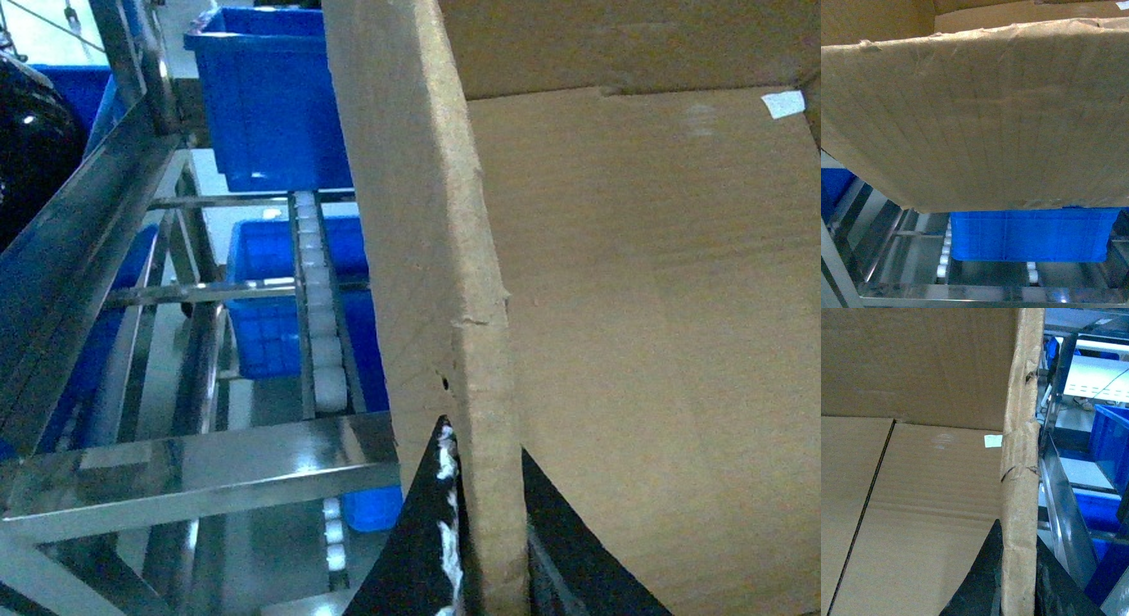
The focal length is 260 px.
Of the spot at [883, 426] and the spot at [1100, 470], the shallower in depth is the spot at [883, 426].
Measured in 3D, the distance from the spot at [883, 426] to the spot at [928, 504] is 11.8 centimetres.
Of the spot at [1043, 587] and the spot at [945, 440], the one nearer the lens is the spot at [1043, 587].
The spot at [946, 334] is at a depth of 19.5 centimetres.
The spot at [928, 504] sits 27.0 centimetres from the camera.
